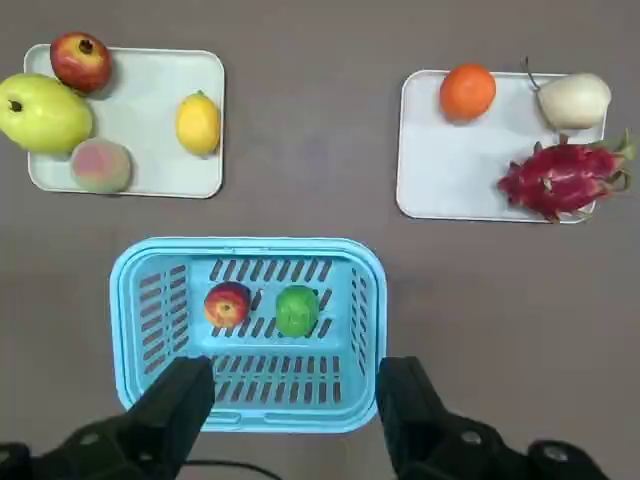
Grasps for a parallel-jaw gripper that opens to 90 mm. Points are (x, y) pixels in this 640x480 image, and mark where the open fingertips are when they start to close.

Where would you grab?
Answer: [[293, 338], [294, 281]]

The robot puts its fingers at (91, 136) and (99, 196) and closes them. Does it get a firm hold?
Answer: Yes

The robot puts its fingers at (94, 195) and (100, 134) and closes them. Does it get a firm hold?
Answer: Yes

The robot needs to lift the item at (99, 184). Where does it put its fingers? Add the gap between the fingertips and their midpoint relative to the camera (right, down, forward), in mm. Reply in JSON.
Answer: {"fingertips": [[99, 196], [104, 135]], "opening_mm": 90, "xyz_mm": [-327, -116, 569]}

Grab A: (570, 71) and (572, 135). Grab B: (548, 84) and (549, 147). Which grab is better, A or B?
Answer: A

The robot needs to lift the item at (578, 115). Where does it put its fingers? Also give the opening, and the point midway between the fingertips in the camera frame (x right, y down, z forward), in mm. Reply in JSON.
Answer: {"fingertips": [[564, 73], [583, 134]], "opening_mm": 90, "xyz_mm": [355, -198, 542]}

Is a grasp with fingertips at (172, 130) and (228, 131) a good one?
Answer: Yes

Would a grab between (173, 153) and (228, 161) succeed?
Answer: No

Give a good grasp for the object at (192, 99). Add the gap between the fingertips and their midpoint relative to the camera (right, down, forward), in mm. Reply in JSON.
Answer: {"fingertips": [[174, 120], [227, 125]], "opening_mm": 78, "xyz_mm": [-179, -178, 564]}

